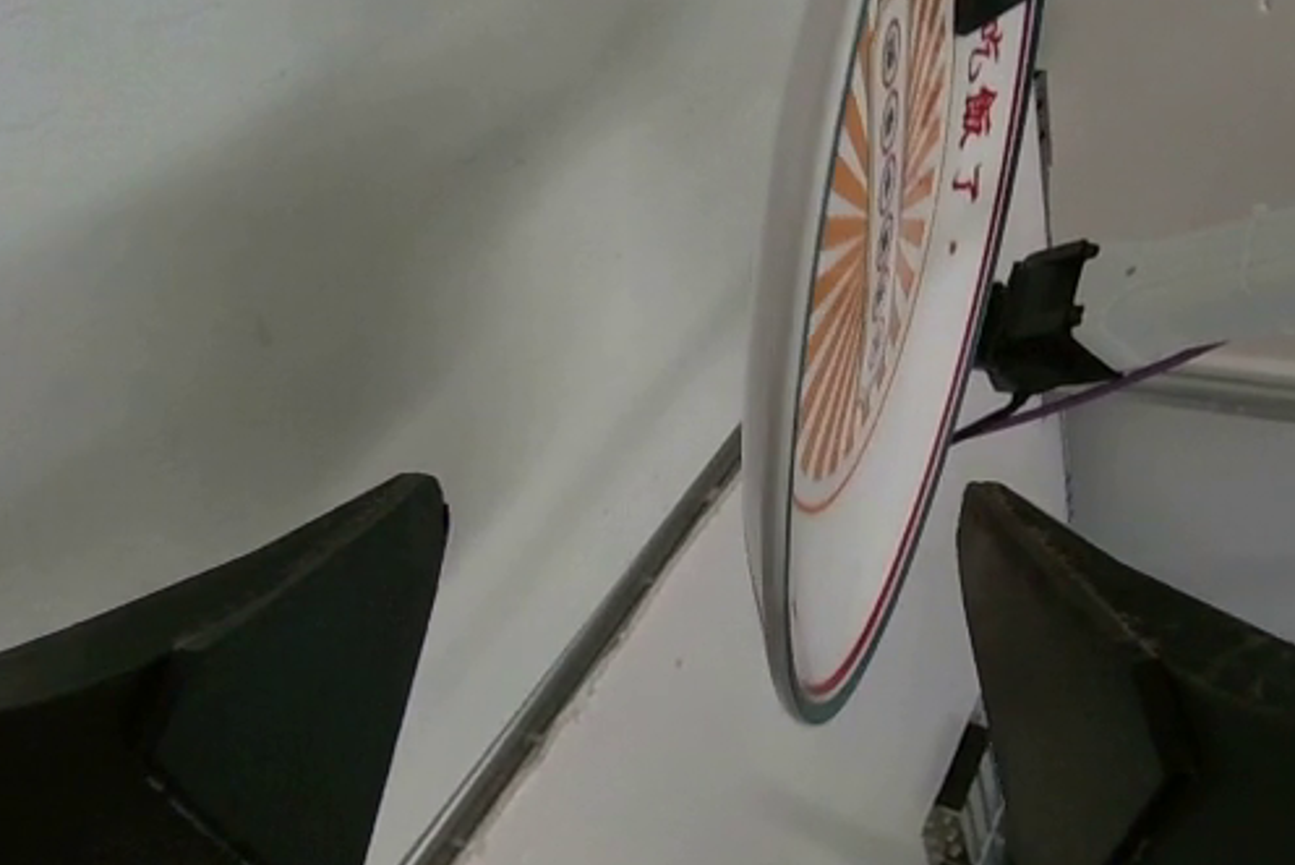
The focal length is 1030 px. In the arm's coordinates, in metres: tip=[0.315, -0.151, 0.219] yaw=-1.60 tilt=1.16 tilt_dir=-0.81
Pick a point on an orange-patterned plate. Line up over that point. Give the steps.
Orange-patterned plate: at (904, 113)
Spot straight below the gripper: (25, 379)
Gap right in the image: about 0.073 m
Gap up in the image: about 0.060 m
Image right, in the arm's axes = (cos(yaw), sin(yaw)) = (cos(-1.60), sin(-1.60)) = (-0.029, -1.000)
Image up, in the arm's axes = (-sin(yaw), cos(yaw)) = (1.000, -0.029)
Move = gap right * image right + gap up * image up = 0.073 * (-0.029, -1.000) + 0.060 * (1.000, -0.029) = (0.058, -0.075) m
New position = tip + move = (0.315, -0.151) + (0.058, -0.075) = (0.373, -0.226) m
Length of the move = sqrt(0.058^2 + (-0.075)^2) = 0.095 m
Lined up already (within 0.02 m)? 0.095 >= 0.02, so no
